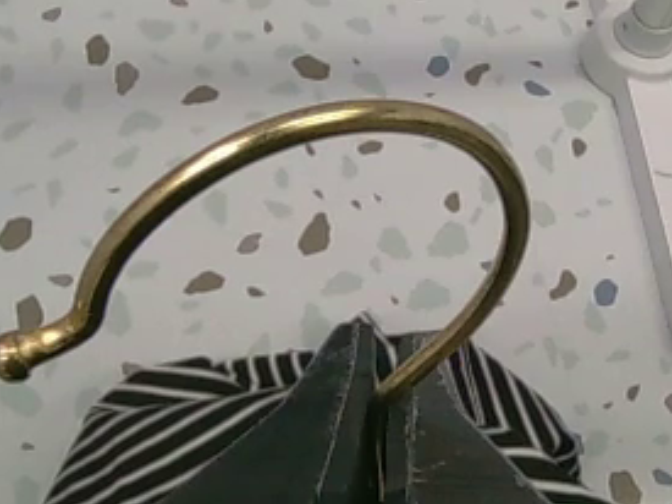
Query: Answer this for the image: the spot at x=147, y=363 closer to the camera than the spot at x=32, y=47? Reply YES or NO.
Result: YES
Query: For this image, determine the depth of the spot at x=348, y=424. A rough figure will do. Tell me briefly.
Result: The distance between the lens and the spot at x=348, y=424 is 107 millimeters.
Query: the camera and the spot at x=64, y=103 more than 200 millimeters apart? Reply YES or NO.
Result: YES
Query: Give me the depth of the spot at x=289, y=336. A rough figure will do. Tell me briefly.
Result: In this image, the depth of the spot at x=289, y=336 is roughly 452 millimeters.
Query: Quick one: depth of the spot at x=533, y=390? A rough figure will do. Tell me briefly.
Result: Looking through the camera, the spot at x=533, y=390 is about 449 millimeters away.
